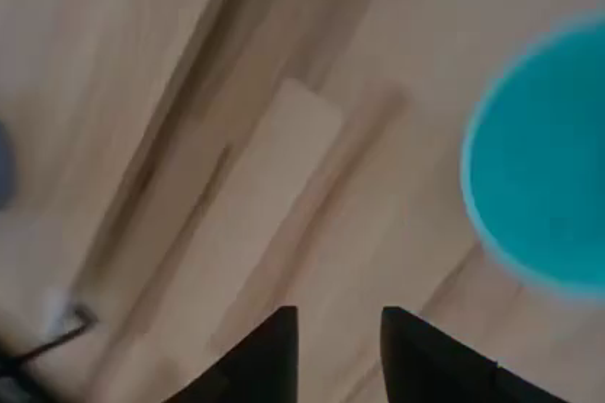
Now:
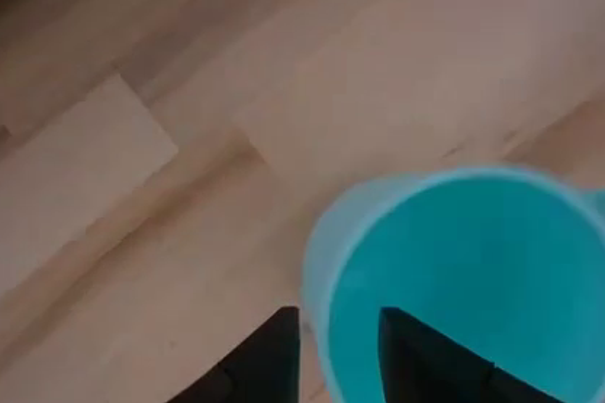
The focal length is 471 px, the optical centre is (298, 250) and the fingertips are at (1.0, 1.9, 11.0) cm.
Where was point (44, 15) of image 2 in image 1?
[233, 56]
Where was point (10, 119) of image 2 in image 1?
[232, 136]
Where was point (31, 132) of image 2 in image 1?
[245, 140]
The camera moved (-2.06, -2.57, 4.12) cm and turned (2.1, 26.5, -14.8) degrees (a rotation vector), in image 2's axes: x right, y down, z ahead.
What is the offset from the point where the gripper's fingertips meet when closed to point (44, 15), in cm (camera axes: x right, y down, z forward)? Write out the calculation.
Match in image 1: (233, 56)
Lens distortion: small, but the shift is too small to rely on once the turn is undone
Depth: about 18.5 cm
Right of the camera: about -10.1 cm
Down from the camera: about -9.4 cm
From the fingertips = (right, down, depth) - fingertips = (-10.1, -9.4, 18.5) - (1.0, 1.9, 11.0) = (-11.1, -11.3, 7.5) cm
Would the fingertips close on that exact spot? no
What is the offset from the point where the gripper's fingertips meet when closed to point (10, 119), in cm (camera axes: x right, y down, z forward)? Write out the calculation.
Match in image 1: (232, 136)
Lens distortion: small
With the camera's turn undone = (232, 136) rotated by (-2.1, -26.5, 14.8) degrees = (18, 89)
Shift in y = 89 - 119 = -30 px
Pixels from centre = 89 - 250 = -161 px
Depth = (focal length * move down - pixels from centre * move ahead) / shift = (471 * (-2.57) - (-161) * 4.12) / (-30) = (-1210.47 - (-663.32)) / (-30) = -547.15 / (-30) = 18.2 cm
Right of the camera = (x - centre x) * depth / focal length = (10 - 298) * 18.2 / 471 = -11.1 cm
Down from the camera = (y - centre y) * depth / focal length = (119 - 250) * 18.2 / 471 = -5.1 cm
From the fingertips = (right, down, depth) - fingertips = (-11.1, -5.1, 18.2) - (1.0, 1.9, 11.0) = (-12.1, -7.0, 7.2) cm
Would the fingertips close on that exact spot? no
